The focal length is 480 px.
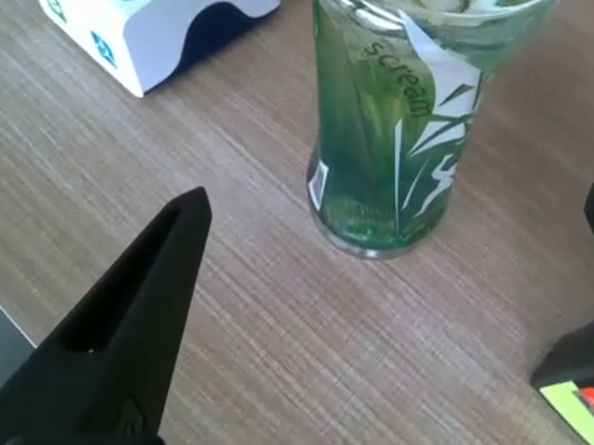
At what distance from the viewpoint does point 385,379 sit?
0.729 ft

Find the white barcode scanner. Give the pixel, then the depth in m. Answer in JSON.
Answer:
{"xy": [154, 12], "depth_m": 0.260}

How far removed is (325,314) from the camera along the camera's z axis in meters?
0.236

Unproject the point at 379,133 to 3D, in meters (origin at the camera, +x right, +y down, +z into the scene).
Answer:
(0.028, -0.030, 0.162)

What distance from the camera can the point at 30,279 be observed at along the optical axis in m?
0.247

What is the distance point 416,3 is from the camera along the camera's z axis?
0.116 meters

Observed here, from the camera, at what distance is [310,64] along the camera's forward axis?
29.7 centimetres

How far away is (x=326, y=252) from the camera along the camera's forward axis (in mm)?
249

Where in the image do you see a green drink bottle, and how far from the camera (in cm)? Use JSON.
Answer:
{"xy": [404, 111], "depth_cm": 14.9}

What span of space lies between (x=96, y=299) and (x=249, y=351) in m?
0.146

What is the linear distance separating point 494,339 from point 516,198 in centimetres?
8.2

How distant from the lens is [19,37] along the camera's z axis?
0.308m

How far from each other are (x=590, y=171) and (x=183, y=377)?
0.245 meters

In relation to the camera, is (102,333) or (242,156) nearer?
(102,333)

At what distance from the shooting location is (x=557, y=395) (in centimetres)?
20.3

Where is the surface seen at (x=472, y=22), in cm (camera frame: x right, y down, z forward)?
(4.4, -5.1, 11.7)

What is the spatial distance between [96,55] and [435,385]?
25.8 cm

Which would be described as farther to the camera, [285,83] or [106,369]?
[285,83]

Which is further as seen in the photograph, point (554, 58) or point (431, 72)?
point (554, 58)
